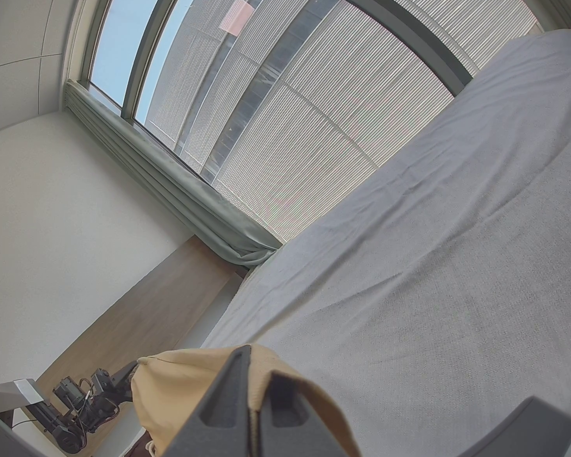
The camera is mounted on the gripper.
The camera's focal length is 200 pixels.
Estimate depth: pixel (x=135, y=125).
Roughly 1223 millimetres
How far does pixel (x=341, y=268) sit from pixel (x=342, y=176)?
Roughly 726 millimetres
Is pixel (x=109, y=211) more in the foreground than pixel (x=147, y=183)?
Yep
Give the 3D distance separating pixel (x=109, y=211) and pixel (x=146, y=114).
Roughly 782 millimetres
